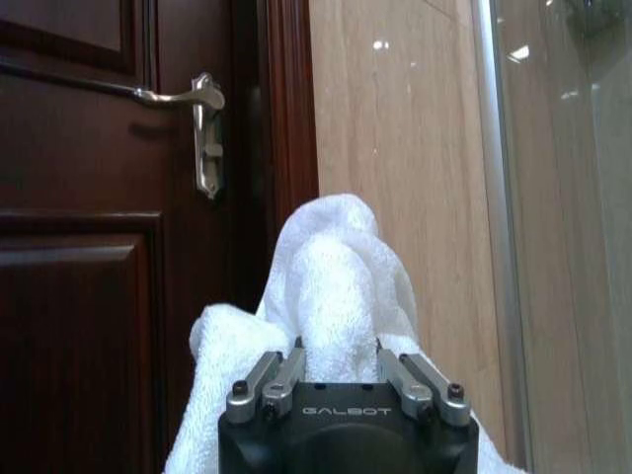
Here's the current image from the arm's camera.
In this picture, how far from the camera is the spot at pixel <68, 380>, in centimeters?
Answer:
39.5cm
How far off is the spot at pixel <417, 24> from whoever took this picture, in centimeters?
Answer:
66.6cm
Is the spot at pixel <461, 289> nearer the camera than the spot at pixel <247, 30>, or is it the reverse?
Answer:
the spot at pixel <247, 30>
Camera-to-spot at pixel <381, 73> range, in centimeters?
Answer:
59.4cm
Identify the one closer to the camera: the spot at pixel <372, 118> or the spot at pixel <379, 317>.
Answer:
the spot at pixel <379, 317>
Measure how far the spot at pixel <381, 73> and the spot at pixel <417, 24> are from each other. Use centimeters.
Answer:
15.4cm
